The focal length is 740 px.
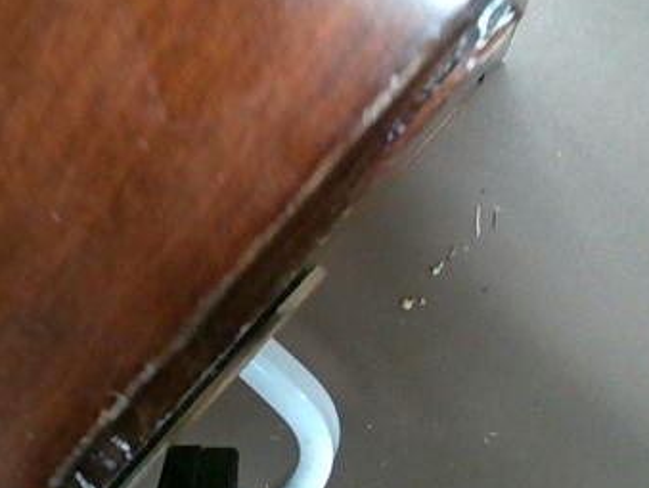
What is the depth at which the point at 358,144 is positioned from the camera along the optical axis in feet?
0.318

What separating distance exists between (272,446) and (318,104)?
0.259 meters

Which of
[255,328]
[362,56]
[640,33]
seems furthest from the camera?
[640,33]

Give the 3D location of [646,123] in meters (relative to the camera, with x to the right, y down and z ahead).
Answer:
(0.118, -0.045, 0.284)

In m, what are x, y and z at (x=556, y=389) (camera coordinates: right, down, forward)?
(0.090, 0.057, 0.304)

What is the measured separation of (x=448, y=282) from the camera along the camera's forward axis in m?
0.305

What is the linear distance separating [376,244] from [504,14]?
0.211 m

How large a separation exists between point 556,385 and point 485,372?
0.027 m

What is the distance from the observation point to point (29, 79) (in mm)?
101

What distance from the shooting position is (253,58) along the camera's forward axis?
0.095m

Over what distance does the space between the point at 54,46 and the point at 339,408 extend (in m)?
0.246

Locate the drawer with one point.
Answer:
[268,343]

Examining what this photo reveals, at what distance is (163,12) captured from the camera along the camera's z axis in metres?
0.096

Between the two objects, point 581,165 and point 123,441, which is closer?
point 123,441

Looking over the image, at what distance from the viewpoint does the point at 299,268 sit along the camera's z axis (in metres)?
0.109

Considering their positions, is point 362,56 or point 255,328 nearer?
point 362,56

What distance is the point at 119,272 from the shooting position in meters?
0.103

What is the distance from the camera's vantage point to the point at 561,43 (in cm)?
28.5
